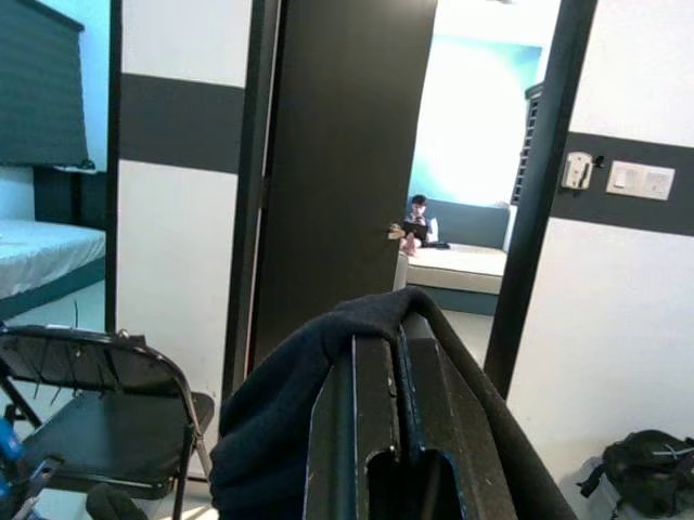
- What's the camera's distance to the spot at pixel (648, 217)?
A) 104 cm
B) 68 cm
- A
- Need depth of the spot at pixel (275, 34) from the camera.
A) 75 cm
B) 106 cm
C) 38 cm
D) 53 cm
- B
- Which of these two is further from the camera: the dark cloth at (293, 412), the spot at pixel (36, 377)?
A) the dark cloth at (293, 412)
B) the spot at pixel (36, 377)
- B
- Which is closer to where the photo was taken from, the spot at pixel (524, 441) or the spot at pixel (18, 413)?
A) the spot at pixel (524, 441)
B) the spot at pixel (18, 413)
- A
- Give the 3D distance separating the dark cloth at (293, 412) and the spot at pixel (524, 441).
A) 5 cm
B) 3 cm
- A
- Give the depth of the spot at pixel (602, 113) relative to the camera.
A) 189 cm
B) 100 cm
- B
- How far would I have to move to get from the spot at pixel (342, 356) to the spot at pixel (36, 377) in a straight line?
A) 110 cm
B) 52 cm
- A
